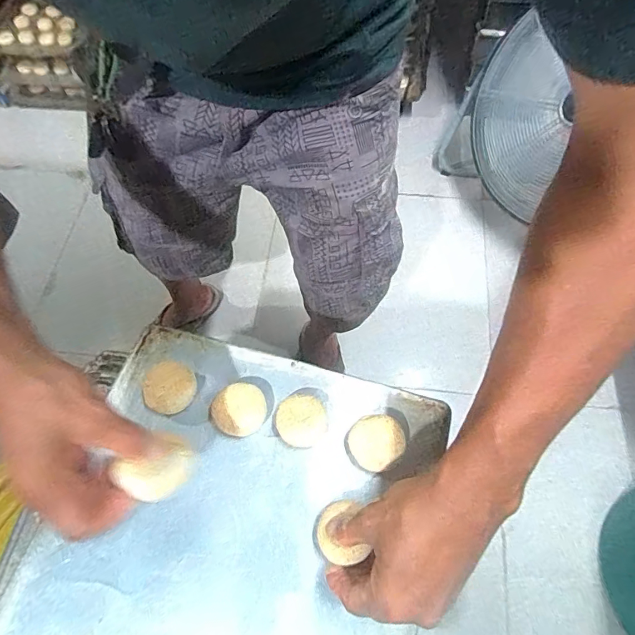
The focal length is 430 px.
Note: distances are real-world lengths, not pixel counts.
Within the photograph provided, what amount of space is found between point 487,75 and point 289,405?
102.3cm

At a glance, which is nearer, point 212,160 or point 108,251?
point 212,160

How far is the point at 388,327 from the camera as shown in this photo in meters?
1.07

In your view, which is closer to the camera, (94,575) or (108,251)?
(94,575)

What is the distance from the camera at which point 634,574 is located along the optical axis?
781 mm

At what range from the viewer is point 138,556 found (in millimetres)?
372

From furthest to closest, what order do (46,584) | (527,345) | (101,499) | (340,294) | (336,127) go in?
(340,294)
(336,127)
(46,584)
(101,499)
(527,345)

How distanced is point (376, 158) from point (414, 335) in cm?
65.4

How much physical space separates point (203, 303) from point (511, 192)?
2.623ft

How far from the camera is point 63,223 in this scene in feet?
4.13

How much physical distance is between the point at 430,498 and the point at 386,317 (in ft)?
2.69

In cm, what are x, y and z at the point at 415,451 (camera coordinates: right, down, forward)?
(9.1, 12.5, 40.1)

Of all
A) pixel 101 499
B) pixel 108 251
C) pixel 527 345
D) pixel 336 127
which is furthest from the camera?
pixel 108 251

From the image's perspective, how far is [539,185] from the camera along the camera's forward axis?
1.00 m

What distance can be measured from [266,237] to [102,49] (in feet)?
2.42

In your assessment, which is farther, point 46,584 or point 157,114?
point 157,114

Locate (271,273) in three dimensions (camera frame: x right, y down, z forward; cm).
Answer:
(-12.4, -11.8, 116.8)

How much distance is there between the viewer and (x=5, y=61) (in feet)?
4.45

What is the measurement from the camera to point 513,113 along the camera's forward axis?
1.02m

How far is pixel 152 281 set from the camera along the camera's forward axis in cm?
139.7

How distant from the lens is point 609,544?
2.739ft

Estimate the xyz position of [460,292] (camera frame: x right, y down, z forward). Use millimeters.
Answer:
(361, -62, 1087)

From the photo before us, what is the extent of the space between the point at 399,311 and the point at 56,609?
2.909ft
